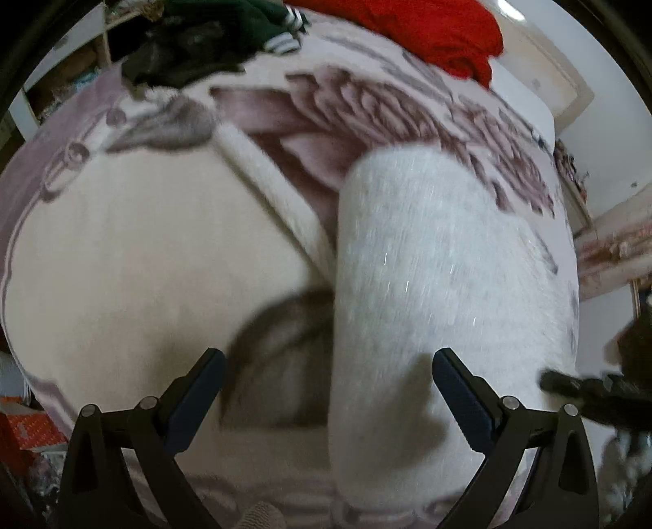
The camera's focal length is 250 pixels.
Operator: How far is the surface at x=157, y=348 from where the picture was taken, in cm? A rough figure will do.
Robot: About 16 centimeters.
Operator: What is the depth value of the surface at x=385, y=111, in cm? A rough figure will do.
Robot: About 34 centimeters.
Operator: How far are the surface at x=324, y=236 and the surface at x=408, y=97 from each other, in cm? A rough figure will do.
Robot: About 41 centimeters.
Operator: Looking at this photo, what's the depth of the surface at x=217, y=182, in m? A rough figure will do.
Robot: About 0.22 meters.
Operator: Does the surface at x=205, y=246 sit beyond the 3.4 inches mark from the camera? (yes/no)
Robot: Yes.
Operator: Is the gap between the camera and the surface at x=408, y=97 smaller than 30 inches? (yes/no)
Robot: Yes.
